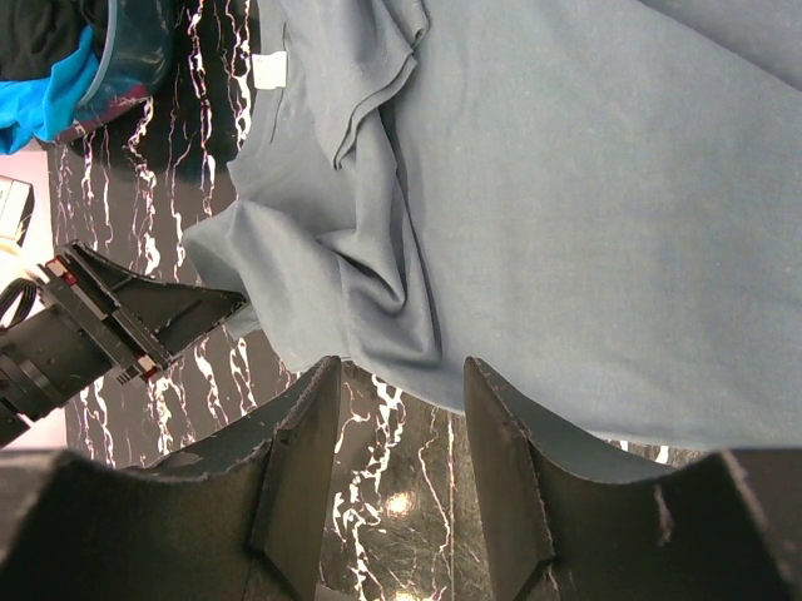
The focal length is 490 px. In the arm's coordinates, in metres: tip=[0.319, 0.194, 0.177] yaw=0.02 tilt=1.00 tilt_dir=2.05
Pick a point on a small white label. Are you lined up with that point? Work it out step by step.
Small white label: at (268, 65)
Where the gripper would land if it went straight down: (563, 334)
Gap right in the image ≈ -0.237 m
Gap up in the image ≈ 0.215 m
Image right, in the arm's axes = (cos(yaw), sin(yaw)) = (cos(0.02), sin(0.02)) = (1.000, 0.020)
Image up, in the arm's axes = (-sin(yaw), cos(yaw)) = (-0.020, 1.000)
Move = gap right × image right + gap up × image up = -0.237 × (1.000, 0.020) + 0.215 × (-0.020, 1.000) = (-0.241, 0.210) m
New position = tip + move = (0.319, 0.194) + (-0.241, 0.210) = (0.078, 0.404) m
Distance to move = √((-0.241)² + 0.210²) = 0.320 m
Lined up (within 0.02 m)? 0.320 ≥ 0.02, so no
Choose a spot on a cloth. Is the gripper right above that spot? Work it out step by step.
Cloth: at (549, 193)
Where the gripper would land if it went straight down: (563, 334)
Gap right in the image ≈ -0.007 m
Gap up in the image ≈ 0.082 m
Image right, in the arm's axes = (cos(yaw), sin(yaw)) = (cos(0.02), sin(0.02)) = (1.000, 0.020)
Image up, in the arm's axes = (-sin(yaw), cos(yaw)) = (-0.020, 1.000)
Move = gap right × image right + gap up × image up = -0.007 × (1.000, 0.020) + 0.082 × (-0.020, 1.000) = (-0.009, 0.082) m
New position = tip + move = (0.319, 0.194) + (-0.009, 0.082) = (0.310, 0.276) m
Distance to move = √((-0.009)² + 0.082²) = 0.082 m
Lined up (within 0.02 m)? 0.082 ≥ 0.02, so no
